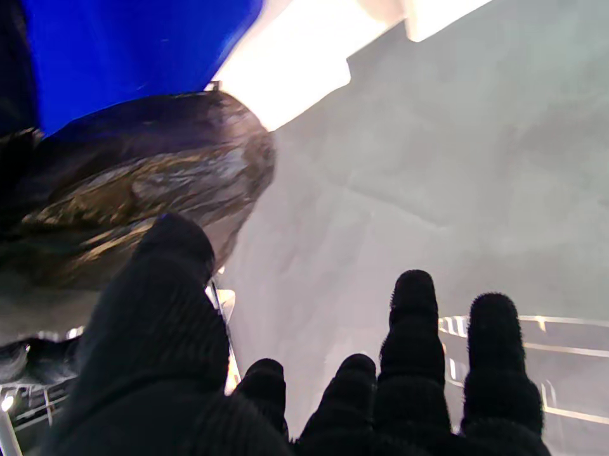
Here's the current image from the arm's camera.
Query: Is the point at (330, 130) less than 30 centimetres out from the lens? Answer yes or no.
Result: No.
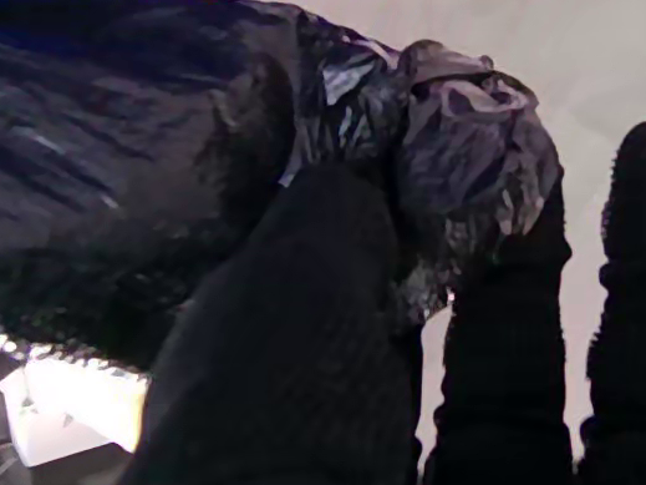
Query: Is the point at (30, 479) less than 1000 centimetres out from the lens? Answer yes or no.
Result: Yes.
